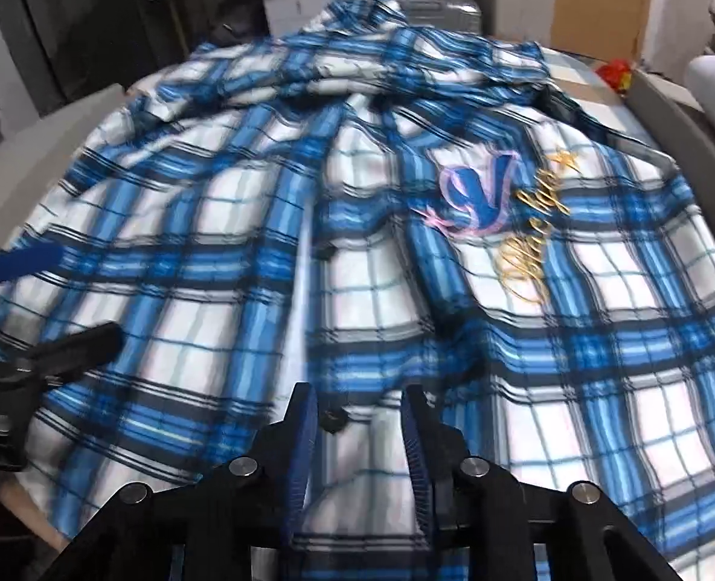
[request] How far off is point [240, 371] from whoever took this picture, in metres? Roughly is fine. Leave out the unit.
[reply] 0.15
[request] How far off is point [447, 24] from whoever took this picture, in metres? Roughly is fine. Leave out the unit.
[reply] 1.13
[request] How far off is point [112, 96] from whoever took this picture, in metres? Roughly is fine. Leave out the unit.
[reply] 0.39
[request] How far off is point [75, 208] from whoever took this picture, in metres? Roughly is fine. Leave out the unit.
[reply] 0.22
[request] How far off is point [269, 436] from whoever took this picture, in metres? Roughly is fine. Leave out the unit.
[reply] 0.09
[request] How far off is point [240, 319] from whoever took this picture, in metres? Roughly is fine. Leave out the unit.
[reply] 0.17
